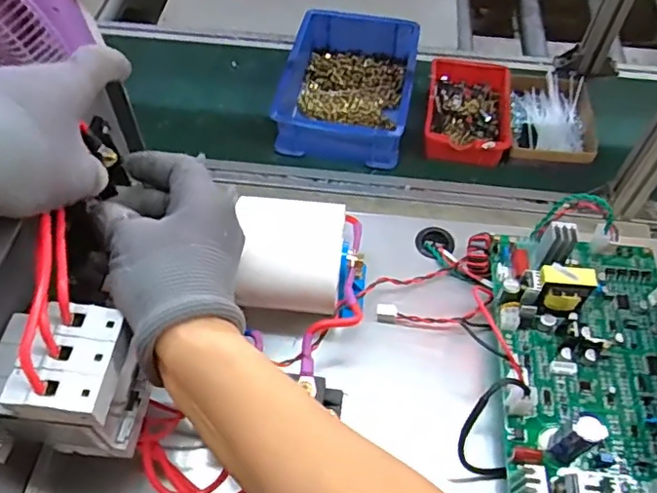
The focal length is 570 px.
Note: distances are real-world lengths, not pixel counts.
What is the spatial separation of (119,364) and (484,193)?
2.320 feet

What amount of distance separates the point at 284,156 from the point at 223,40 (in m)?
0.34

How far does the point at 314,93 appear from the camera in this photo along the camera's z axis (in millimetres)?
1004

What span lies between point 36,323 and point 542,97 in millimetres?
923

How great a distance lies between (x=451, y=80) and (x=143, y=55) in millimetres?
579

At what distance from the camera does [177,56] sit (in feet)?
3.54

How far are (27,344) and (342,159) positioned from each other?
0.70 meters

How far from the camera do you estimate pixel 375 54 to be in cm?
105.1

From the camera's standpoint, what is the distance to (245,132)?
995 mm

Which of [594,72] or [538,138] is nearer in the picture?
[538,138]

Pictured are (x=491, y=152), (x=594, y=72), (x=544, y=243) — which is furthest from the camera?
(x=594, y=72)

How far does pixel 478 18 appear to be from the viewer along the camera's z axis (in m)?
1.75

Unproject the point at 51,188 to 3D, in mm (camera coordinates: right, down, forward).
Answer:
(-129, -27, 263)

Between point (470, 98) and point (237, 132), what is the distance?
40.6cm

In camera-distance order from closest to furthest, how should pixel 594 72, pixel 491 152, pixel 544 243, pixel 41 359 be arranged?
pixel 41 359, pixel 544 243, pixel 491 152, pixel 594 72

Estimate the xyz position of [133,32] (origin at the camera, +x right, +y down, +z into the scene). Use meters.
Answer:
(-0.380, -0.416, 1.105)

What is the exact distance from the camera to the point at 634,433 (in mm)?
341

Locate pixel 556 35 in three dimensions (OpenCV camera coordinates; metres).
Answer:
(0.529, -0.490, 1.324)

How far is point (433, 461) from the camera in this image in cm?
38.1

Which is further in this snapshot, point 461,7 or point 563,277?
point 461,7

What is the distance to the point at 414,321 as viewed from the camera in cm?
40.2

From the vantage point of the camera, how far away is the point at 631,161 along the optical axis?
800 mm

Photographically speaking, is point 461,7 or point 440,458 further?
point 461,7
